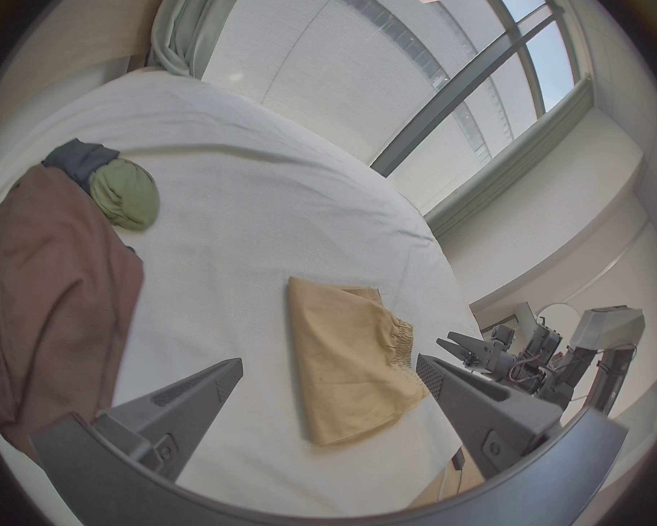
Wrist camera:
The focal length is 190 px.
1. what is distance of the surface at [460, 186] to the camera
Approximately 140.4 cm.
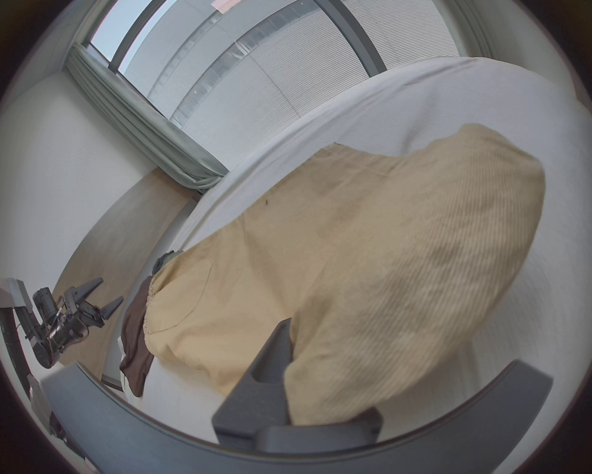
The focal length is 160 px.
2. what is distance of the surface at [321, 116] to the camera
Approximately 48.1 cm.
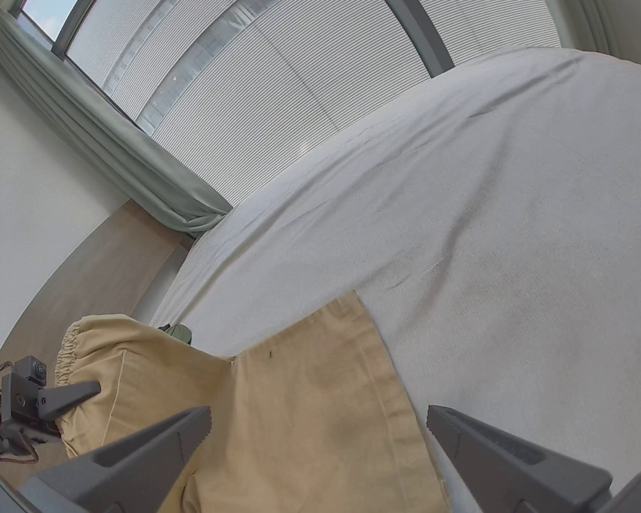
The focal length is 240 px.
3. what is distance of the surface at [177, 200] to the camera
Approximately 118.3 cm.
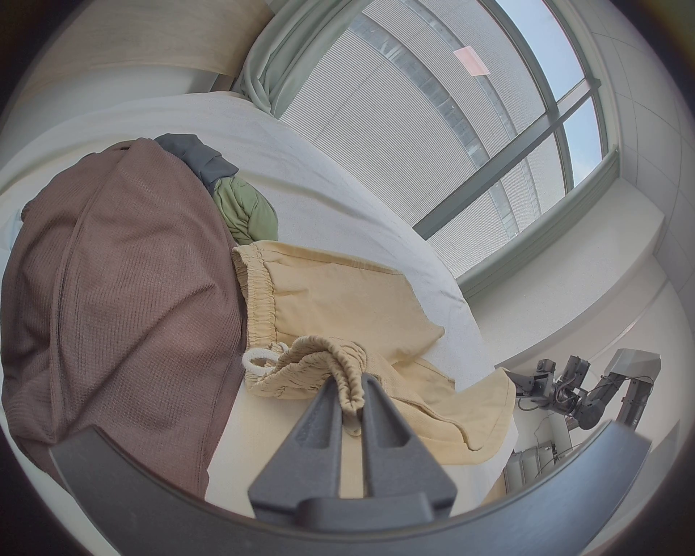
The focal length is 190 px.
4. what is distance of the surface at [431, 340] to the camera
Approximately 38.3 cm.
